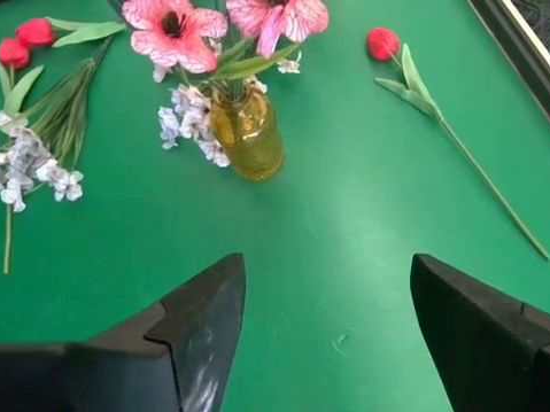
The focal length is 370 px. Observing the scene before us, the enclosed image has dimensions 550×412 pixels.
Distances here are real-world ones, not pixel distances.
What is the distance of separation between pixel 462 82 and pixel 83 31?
0.513 metres

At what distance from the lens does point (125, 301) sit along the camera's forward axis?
0.407 m

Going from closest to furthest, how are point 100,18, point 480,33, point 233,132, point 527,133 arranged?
point 233,132 → point 527,133 → point 480,33 → point 100,18

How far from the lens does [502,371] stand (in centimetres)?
6.3

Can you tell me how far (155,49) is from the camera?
234mm

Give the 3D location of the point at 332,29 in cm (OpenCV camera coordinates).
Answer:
(7.7, -23.5, 49.0)

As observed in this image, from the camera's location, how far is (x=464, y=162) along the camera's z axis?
1.322ft

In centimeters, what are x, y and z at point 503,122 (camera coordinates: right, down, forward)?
(26.4, -9.7, 41.2)

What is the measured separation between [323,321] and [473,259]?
167 mm

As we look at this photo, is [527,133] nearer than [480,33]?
Yes

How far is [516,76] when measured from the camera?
0.429 m

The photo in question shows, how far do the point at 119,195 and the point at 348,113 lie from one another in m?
0.291

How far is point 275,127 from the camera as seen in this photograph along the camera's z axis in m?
0.378

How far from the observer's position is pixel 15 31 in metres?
0.567

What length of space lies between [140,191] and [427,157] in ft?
1.104

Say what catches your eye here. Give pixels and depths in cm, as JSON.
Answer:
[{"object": "red bud", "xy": [384, 43], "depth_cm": 44.7}]

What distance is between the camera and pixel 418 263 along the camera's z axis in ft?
0.322

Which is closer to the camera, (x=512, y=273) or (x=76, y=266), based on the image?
(x=512, y=273)
